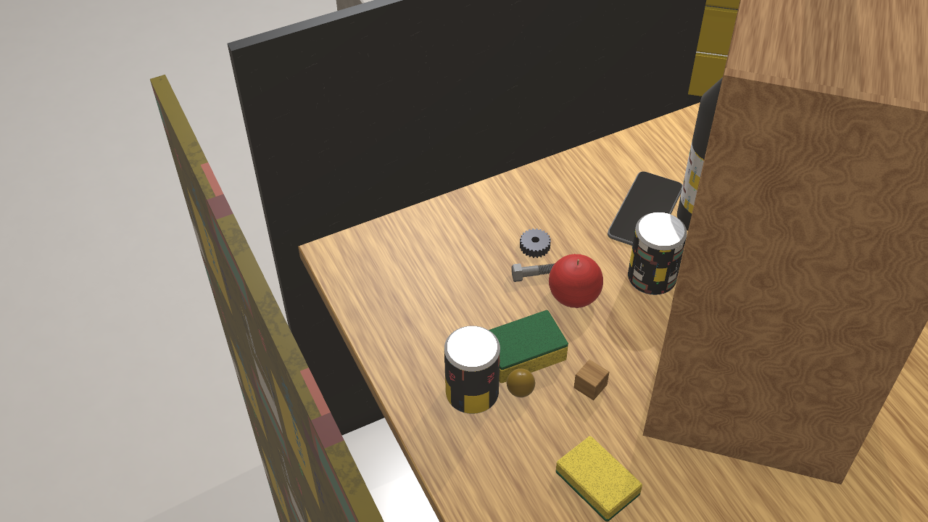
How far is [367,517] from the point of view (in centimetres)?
94.7

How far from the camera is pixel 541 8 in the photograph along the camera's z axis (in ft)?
5.771

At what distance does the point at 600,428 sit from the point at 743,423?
195 mm

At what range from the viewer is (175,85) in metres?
3.182

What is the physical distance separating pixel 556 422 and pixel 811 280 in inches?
17.77

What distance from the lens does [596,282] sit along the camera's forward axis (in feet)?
5.053

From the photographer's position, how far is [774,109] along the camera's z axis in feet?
3.224

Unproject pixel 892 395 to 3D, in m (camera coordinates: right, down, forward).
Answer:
(0.596, 0.187, 1.479)

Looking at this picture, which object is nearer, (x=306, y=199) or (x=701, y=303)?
(x=701, y=303)

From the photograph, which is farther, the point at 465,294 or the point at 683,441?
the point at 465,294

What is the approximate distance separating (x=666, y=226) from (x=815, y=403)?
365 millimetres

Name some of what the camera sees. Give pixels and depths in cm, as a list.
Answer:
- can [657, 253]: 152.4 cm
- bolt [529, 271]: 160.7 cm

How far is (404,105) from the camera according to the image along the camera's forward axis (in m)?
1.770

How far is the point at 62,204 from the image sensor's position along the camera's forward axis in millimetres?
2860

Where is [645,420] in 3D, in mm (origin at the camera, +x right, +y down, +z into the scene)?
(248, 218, 1455)

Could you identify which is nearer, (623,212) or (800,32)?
(800,32)

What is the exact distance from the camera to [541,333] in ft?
4.936

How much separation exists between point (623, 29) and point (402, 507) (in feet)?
3.580
